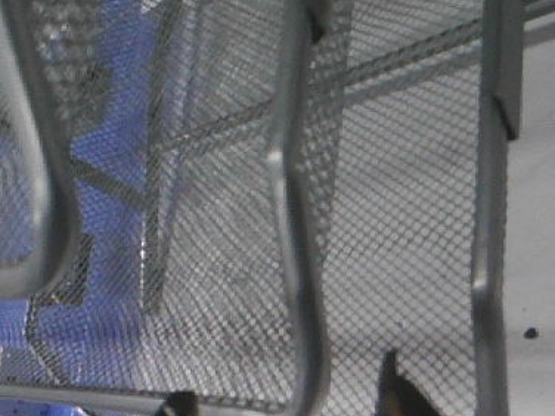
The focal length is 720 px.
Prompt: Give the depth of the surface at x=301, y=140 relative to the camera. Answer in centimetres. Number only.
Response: 13.0

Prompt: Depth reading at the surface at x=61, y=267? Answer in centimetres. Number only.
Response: 11.6

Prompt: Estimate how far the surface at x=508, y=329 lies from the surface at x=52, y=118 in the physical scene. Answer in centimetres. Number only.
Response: 17.5

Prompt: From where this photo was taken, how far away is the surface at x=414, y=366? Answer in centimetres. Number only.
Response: 25.6

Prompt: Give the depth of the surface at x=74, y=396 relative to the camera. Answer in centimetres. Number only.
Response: 25.9

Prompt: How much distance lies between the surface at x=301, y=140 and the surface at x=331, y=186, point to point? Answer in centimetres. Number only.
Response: 1.5

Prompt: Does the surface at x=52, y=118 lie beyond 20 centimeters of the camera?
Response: no

